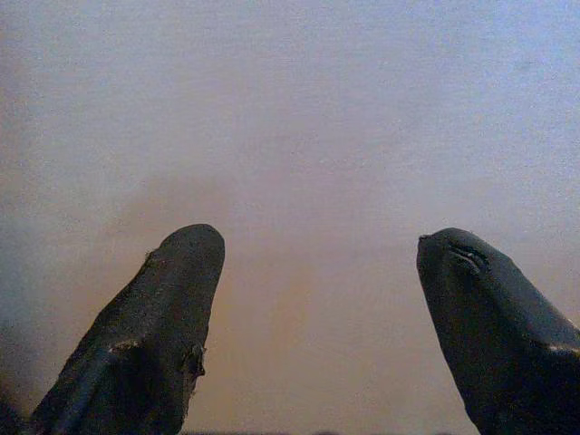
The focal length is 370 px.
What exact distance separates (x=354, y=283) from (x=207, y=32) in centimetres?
17.8

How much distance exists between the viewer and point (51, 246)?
0.21 metres

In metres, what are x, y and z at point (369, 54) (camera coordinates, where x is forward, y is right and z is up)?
(0.169, 0.035, 0.074)

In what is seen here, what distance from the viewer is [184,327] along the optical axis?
70 millimetres

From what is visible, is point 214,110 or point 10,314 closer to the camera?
point 214,110

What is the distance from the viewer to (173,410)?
0.07 meters

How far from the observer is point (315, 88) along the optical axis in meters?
0.17

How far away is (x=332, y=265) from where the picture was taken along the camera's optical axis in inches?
9.61

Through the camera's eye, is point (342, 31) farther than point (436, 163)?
No

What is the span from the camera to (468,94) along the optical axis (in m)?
0.19

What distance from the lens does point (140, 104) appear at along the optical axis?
0.557 feet

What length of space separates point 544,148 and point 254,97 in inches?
6.62

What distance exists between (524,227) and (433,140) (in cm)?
10.3

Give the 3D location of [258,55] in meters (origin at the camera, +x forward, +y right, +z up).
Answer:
(0.164, -0.015, 0.071)

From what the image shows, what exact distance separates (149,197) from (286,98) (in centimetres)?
9.0

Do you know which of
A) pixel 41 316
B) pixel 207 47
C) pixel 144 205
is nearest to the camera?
pixel 207 47

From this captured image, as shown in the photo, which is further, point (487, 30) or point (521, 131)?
point (521, 131)

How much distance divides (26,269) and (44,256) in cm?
1.7

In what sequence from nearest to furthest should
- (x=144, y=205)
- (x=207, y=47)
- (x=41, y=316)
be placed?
(x=207, y=47), (x=144, y=205), (x=41, y=316)

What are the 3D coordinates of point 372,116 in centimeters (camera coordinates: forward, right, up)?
(18.7, 4.0, 5.1)

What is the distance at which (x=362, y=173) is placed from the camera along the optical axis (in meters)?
0.21

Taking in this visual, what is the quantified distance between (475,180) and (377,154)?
66mm

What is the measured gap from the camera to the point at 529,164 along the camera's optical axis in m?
0.22
